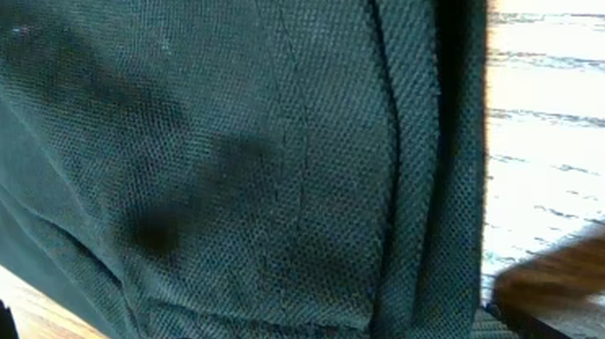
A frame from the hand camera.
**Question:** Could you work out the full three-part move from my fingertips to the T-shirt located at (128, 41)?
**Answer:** Left: 2.3 centimetres, then up: 4.3 centimetres, then forward: 3.5 centimetres.

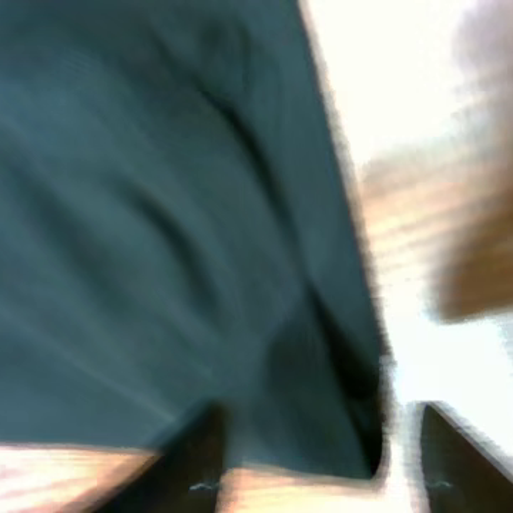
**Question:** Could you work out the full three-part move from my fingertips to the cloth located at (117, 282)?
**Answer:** Left: 6.0 centimetres, then up: 0.8 centimetres, then forward: 4.7 centimetres.

